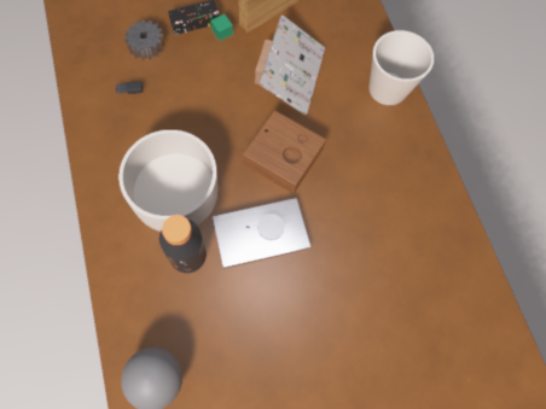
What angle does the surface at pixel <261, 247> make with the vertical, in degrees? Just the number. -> 90
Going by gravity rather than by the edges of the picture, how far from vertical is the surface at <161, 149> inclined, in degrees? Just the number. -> 2
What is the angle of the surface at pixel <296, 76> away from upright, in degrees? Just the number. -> 54
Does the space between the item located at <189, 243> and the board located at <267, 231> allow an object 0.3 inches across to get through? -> Yes
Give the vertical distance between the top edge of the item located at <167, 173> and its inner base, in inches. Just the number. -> 2.3
